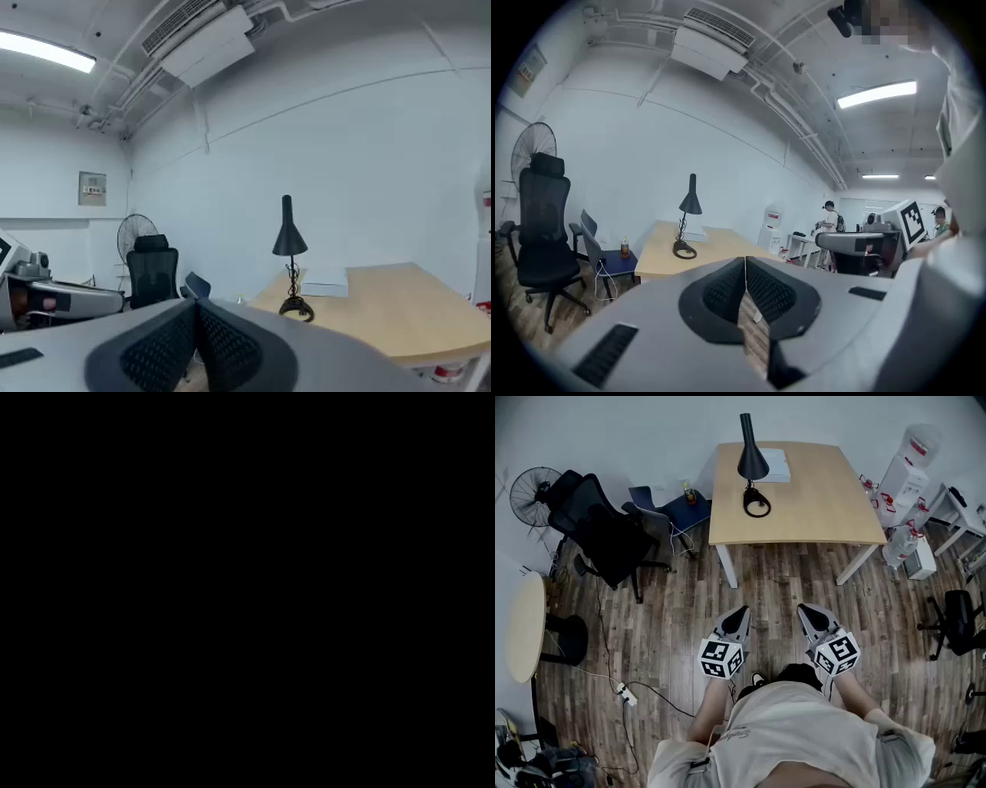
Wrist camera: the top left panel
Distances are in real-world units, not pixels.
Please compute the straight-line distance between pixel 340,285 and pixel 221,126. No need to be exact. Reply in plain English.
The real-world distance between pixel 340,285 and pixel 221,126 is approximately 181cm.

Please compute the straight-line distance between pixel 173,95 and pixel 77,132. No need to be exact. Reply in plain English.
The real-world distance between pixel 173,95 and pixel 77,132 is approximately 177cm.

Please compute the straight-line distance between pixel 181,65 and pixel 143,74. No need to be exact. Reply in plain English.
The real-world distance between pixel 181,65 and pixel 143,74 is approximately 64cm.

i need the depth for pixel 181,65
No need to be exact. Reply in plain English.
The distance from the camera to pixel 181,65 is 157cm.

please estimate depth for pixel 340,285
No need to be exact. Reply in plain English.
Pixel 340,285 has a depth from the camera of 77cm.

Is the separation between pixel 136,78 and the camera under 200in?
yes

